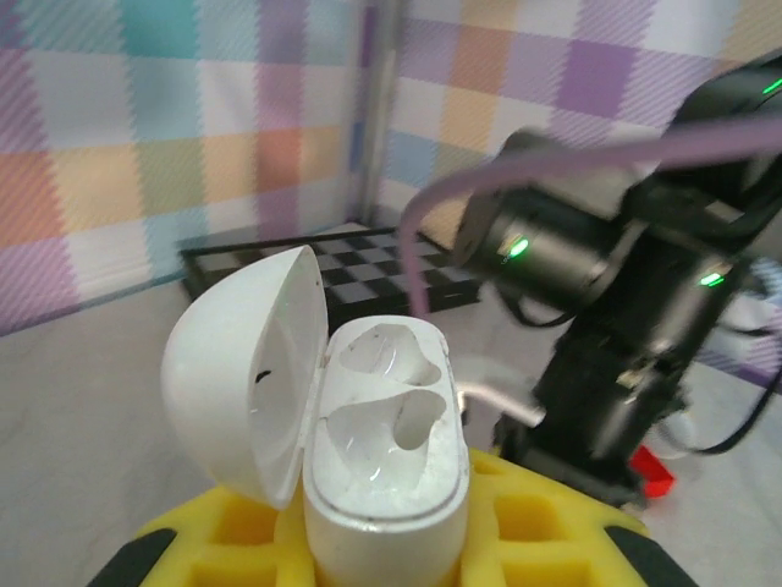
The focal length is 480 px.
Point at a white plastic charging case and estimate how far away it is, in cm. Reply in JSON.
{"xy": [273, 402], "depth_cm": 6.3}
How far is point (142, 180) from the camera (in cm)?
55.2
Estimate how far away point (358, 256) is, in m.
0.64
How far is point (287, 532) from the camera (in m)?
0.06
